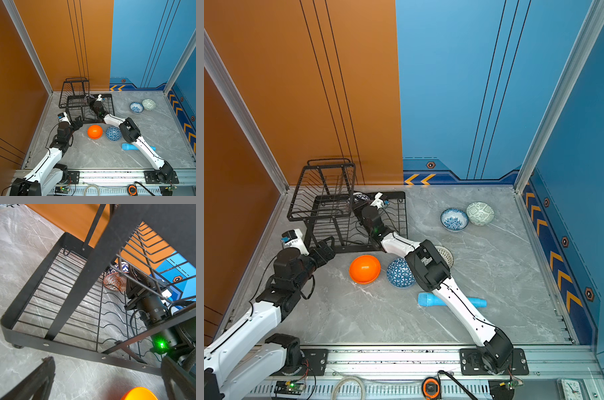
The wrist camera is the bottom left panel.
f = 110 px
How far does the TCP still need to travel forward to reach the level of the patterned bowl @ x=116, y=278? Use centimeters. That'd be 29.6 cm.
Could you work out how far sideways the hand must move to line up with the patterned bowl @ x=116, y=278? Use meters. 0.029 m to the right, more or less.
